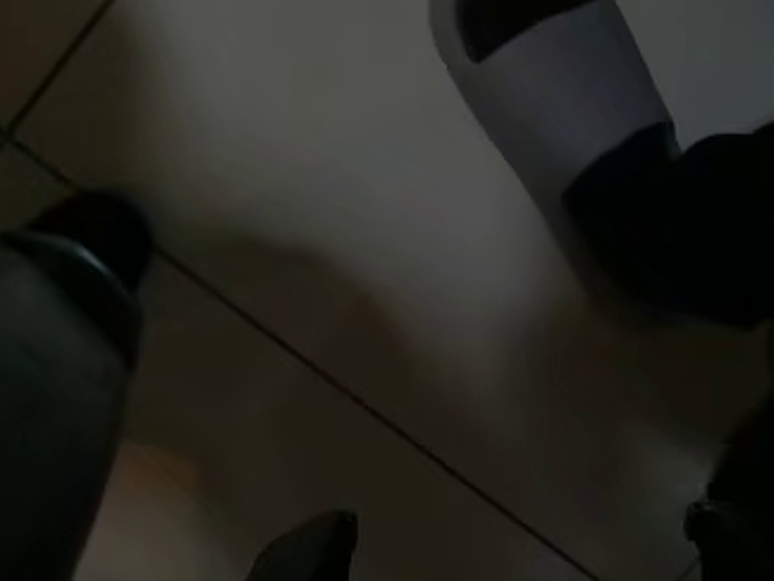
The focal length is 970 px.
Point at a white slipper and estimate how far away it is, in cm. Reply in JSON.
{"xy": [553, 87], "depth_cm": 53.5}
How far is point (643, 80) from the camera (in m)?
0.55
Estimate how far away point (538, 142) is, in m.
0.55
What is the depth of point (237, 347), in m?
0.58
